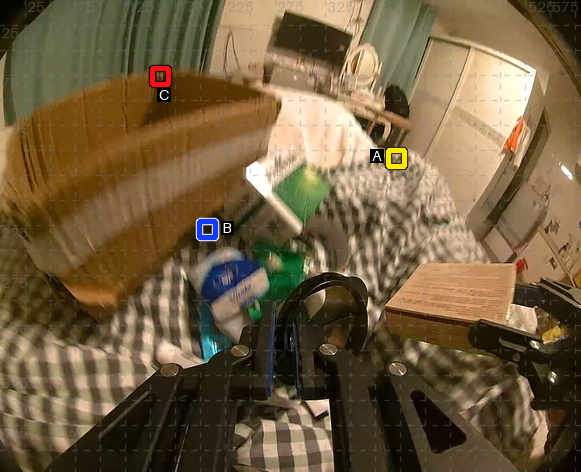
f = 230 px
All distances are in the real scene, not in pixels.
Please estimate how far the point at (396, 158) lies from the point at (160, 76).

Approx. 18.2in

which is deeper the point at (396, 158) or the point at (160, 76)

The point at (396, 158)

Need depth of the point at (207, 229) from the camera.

Approx. 10.0in

